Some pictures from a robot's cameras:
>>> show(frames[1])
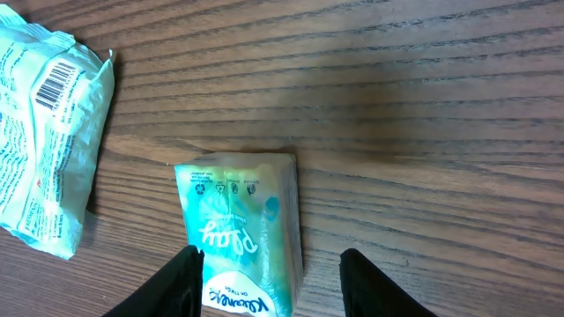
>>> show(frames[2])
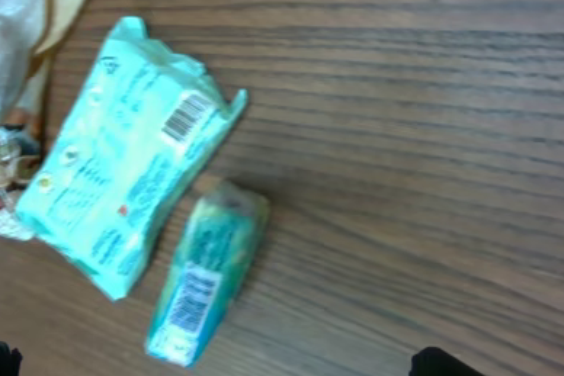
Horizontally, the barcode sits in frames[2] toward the left.
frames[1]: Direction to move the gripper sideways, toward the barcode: left.
